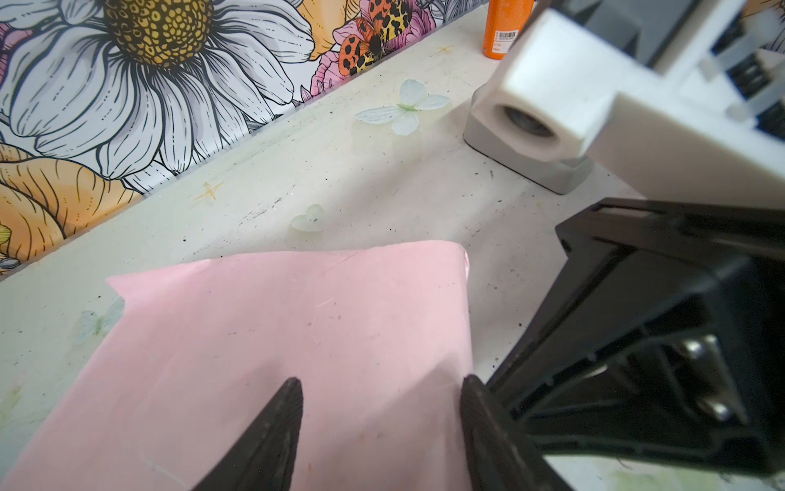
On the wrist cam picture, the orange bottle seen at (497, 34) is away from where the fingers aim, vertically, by 15 centimetres up.
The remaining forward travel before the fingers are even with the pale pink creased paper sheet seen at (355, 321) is 4 centimetres.
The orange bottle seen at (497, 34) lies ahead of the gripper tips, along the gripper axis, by 37 centimetres.
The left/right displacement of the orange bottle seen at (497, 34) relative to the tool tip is 16 centimetres right.
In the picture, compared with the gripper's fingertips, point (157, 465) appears lower.
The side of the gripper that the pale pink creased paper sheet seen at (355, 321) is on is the left.
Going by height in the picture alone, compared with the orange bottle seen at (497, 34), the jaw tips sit lower.
